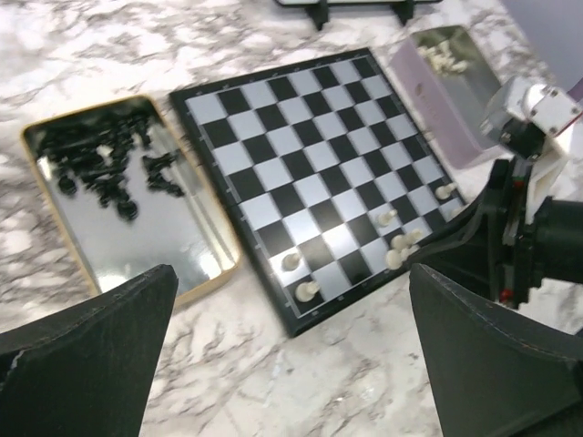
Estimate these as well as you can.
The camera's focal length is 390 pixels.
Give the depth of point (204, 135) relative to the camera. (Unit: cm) 41.7 centimeters.
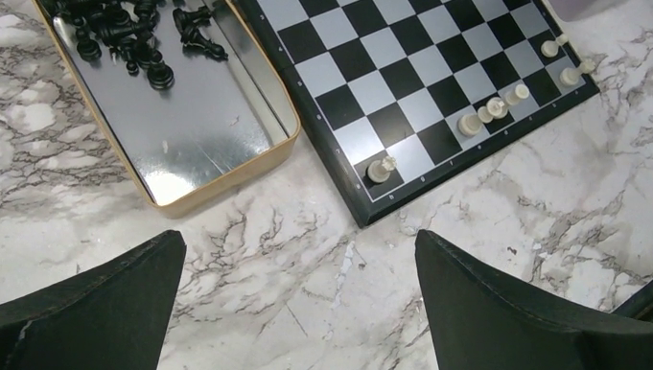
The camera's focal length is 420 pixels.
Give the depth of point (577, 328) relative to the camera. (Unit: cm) 6.3 centimeters.
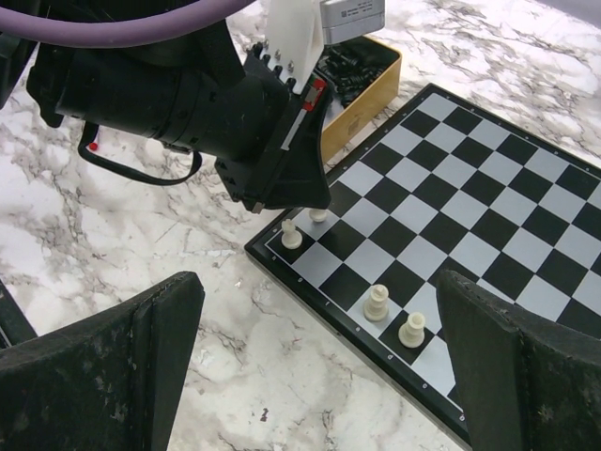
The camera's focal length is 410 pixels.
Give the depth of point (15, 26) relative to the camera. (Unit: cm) 15.5 centimeters.
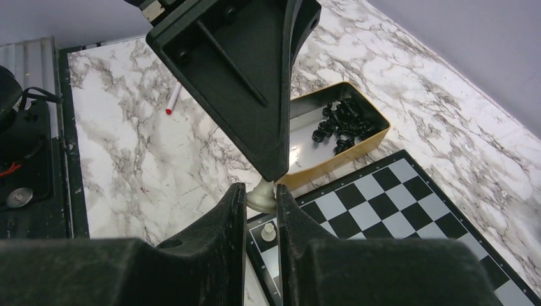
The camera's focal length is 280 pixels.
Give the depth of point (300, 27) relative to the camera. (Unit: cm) 17.7 centimeters.
